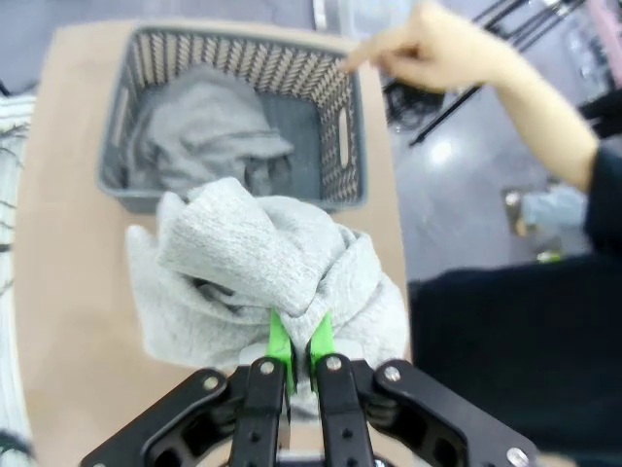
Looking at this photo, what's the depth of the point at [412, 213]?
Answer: 164.3 cm
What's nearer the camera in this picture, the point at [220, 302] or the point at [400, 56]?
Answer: The point at [220, 302]
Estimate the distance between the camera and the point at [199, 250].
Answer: 12.3 cm
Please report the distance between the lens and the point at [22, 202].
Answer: 37.5 cm
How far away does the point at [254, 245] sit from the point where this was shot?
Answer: 12.4 cm
